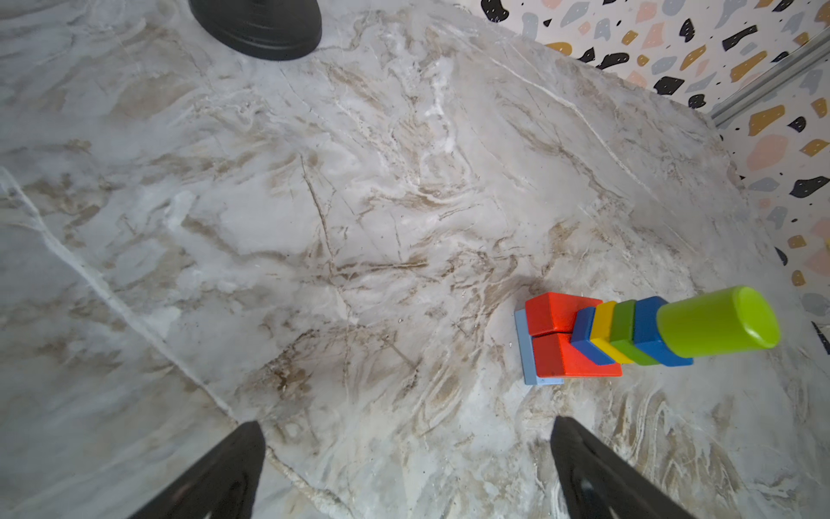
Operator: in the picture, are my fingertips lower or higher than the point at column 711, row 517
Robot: higher
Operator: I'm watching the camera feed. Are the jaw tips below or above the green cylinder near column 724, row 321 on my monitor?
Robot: below
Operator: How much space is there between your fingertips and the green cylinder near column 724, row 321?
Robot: ~0.167 metres
